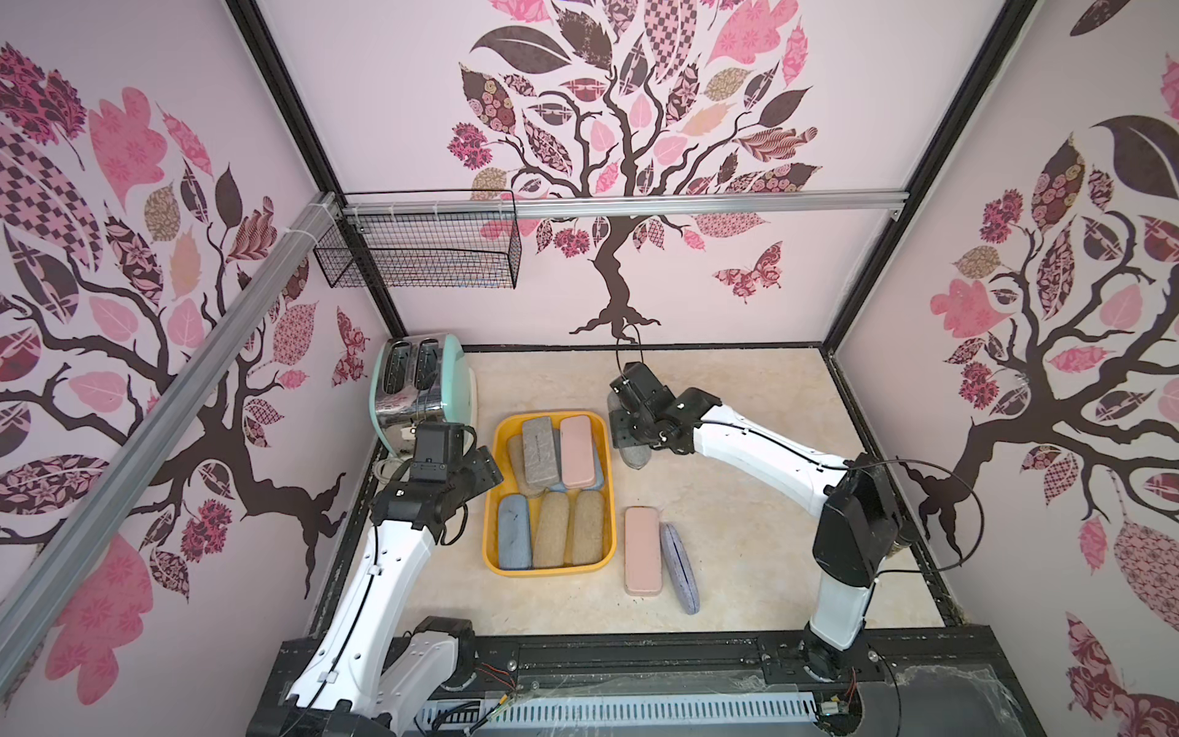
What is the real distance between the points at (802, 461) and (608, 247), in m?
0.72
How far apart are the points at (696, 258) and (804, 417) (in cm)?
46.7
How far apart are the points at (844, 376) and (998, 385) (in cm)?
47.5
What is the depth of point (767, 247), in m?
1.07
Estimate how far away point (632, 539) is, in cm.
86.5
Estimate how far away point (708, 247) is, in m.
1.07
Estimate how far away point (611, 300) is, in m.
1.18
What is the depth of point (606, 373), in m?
1.18
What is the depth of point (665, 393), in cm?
67.1
